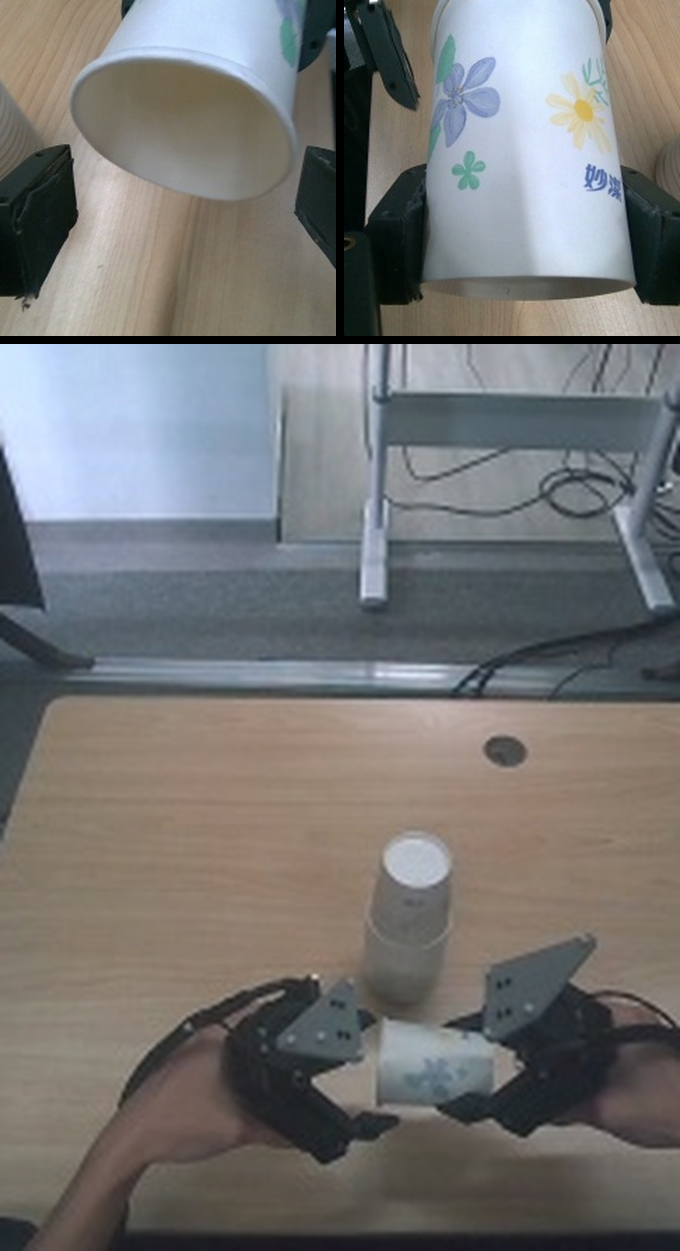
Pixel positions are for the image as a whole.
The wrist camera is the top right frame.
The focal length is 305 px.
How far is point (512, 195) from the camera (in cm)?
6.5
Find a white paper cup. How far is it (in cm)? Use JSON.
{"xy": [523, 140], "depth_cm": 6.8}
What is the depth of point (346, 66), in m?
0.487
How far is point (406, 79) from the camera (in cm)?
12.6
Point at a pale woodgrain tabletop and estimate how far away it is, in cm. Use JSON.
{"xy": [669, 63], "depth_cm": 24.0}
